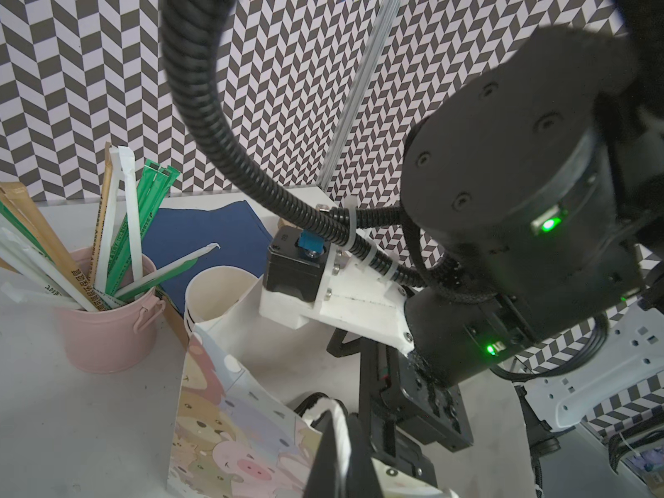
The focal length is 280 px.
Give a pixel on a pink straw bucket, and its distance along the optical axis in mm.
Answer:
(110, 328), 296 mm

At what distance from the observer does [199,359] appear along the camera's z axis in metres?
0.12

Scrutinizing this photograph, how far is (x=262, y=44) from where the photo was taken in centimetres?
60.6

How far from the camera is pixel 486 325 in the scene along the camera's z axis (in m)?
0.14

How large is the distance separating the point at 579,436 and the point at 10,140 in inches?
45.41

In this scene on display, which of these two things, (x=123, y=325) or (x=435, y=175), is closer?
(x=435, y=175)

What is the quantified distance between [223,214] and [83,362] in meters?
0.31

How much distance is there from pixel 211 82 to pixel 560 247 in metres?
0.11

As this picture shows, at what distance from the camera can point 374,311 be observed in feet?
0.52

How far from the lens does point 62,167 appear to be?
47.5 centimetres

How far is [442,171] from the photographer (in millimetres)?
95

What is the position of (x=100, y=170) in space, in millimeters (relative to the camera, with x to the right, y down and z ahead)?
(-425, -132, 517)

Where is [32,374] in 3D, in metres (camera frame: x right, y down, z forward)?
(-0.336, 0.132, 0.301)

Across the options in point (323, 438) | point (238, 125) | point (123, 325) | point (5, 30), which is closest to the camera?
point (323, 438)

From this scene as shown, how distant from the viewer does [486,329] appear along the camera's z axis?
0.14 m

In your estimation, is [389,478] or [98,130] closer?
[389,478]

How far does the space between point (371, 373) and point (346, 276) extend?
0.05m

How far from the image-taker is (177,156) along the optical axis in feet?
1.98
